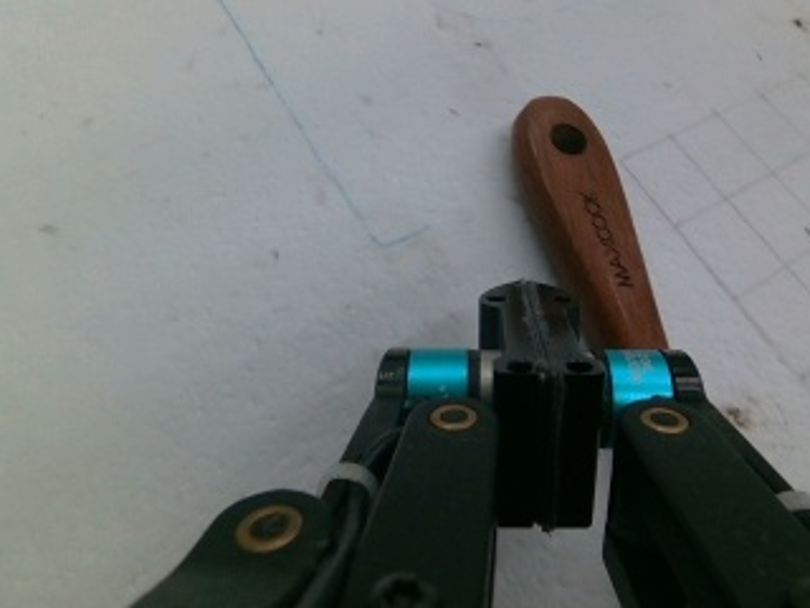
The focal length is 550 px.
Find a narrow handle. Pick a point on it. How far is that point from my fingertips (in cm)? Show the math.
Where the fingertips would meet: pixel (517, 340), depth ~ 11.4 cm
Narrow handle: pixel (575, 201), depth ~ 13.2 cm
Ahead = object depth - fingertip depth = 13.2 - 11.4 = 1.8 cm
Right of the fingertips ~ 1.5 cm
Down from the fingertips ~ -3.2 cm
Total distance = sqrt(ahead**2 + right**2 + down**2) = sqrt(1.8**2 + 1.5**2 + (-3.2)**2) = 4.0 cm
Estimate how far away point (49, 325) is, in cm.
11.4
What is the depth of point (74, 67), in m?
0.144
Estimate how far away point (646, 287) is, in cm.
12.2
